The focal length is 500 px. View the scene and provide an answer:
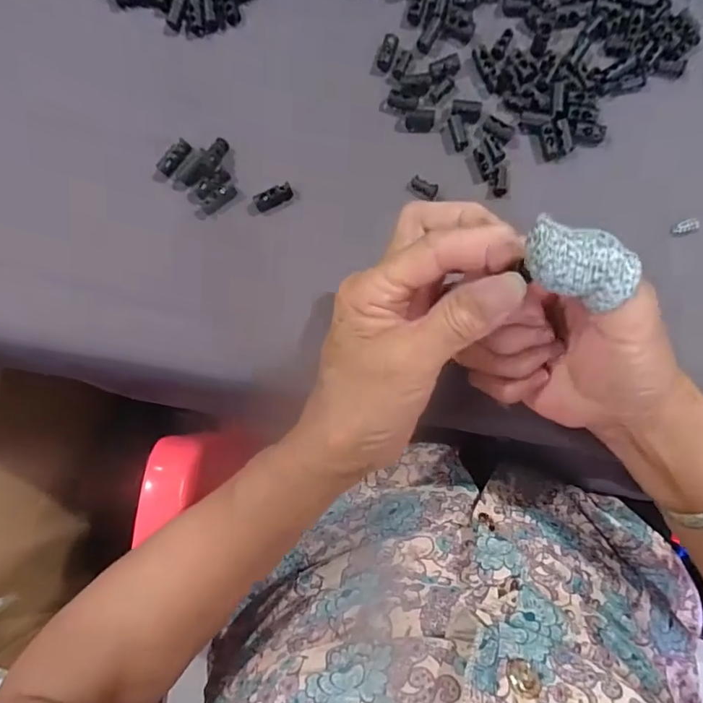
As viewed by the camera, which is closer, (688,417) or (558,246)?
(558,246)

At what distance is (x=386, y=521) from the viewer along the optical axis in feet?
1.012

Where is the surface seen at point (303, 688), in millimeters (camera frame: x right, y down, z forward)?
(-20, 145, 197)

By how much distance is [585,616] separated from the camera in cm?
24.5

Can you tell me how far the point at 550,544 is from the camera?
0.955 ft

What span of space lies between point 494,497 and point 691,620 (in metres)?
0.195

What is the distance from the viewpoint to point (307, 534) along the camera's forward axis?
33.0cm

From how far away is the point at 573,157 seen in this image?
32.3 cm

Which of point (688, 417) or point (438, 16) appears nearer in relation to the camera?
point (688, 417)

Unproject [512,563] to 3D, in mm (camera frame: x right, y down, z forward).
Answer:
(91, 120, 264)

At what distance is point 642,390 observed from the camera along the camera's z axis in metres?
0.214

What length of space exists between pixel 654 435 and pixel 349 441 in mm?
145

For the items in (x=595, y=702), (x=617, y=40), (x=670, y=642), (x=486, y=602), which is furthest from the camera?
(x=617, y=40)

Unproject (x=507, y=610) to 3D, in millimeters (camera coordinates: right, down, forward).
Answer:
(71, 118, 209)

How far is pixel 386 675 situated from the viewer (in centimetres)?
19.0

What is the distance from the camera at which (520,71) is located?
32.6 cm

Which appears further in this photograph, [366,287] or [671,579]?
[671,579]

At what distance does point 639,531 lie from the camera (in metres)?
0.355

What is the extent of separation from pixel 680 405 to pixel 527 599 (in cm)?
11.4

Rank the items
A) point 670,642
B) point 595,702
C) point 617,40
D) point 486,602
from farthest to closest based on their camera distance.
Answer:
point 617,40 > point 670,642 > point 486,602 > point 595,702

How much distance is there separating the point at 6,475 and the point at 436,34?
0.614 meters

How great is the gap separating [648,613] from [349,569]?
19.4 centimetres

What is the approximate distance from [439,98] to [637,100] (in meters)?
0.120
